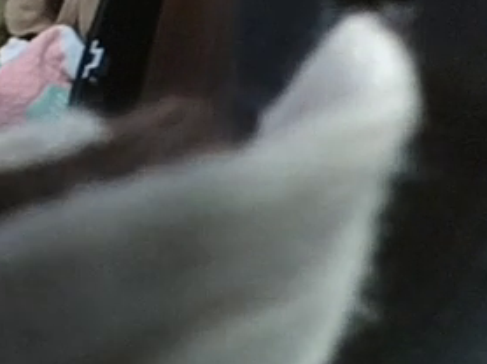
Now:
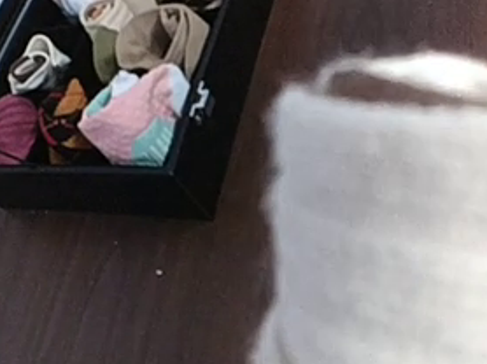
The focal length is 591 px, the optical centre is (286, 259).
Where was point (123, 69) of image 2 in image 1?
[14, 35]
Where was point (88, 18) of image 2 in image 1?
out of view
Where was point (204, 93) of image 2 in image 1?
[97, 52]
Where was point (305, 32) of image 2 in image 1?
out of view
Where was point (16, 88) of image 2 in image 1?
out of view
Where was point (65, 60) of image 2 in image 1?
out of view
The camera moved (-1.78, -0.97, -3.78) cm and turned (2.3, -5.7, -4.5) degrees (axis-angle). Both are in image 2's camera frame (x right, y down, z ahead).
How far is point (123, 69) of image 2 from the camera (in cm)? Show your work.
In image 1: (14, 35)
Lens distortion: too large to triangulate
Depth ≈ 44.8 cm
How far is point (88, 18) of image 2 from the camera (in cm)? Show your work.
In image 1: out of view, so can't triangulate
Depth ≈ 48.1 cm
